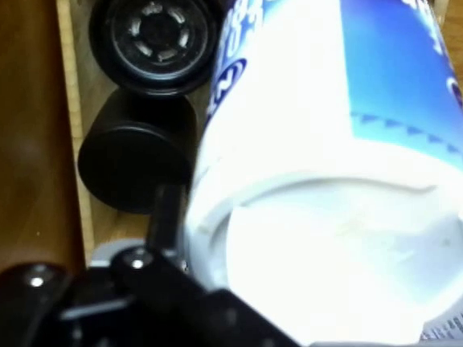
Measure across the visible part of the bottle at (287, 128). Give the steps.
Actual size ≈ 7.1 cm
Edge pixels: (198, 157), (453, 75)
Apparent size = √((453 − 198)² + (157 − 75)²) = 268 px
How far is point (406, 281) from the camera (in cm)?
14.3
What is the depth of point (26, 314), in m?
0.100
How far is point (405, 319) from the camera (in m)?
0.146
